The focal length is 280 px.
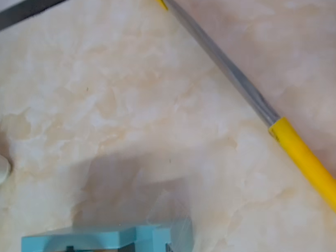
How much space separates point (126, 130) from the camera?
9.92 inches

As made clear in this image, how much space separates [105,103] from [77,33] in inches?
2.90

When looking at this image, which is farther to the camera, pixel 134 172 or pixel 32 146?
pixel 32 146

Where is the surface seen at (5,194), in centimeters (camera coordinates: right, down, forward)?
(-15.7, 6.5, 28.0)

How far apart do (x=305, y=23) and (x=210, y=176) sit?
0.442 feet

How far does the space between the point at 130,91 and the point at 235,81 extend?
0.316ft

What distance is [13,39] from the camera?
31.3 cm

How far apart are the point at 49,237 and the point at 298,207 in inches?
7.09

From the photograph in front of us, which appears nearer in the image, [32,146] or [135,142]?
[135,142]

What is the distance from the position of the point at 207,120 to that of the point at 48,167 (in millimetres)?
157

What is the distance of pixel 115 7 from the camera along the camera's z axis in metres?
0.28

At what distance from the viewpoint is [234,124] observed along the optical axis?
222mm

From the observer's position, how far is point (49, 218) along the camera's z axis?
260mm

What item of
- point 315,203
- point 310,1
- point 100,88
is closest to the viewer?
point 315,203

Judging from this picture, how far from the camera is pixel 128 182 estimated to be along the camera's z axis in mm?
241

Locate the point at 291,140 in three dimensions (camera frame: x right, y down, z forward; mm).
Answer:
(83, 9, 178)

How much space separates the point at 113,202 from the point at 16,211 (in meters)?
0.10

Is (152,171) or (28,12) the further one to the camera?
(28,12)

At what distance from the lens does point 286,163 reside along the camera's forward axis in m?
0.20

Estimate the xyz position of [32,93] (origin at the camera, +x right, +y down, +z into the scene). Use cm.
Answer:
(-13.2, -2.8, 29.2)

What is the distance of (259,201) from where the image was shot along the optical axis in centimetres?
20.4

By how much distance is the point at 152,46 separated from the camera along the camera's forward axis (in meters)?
0.26

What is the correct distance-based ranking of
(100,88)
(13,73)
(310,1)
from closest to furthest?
(310,1) → (100,88) → (13,73)
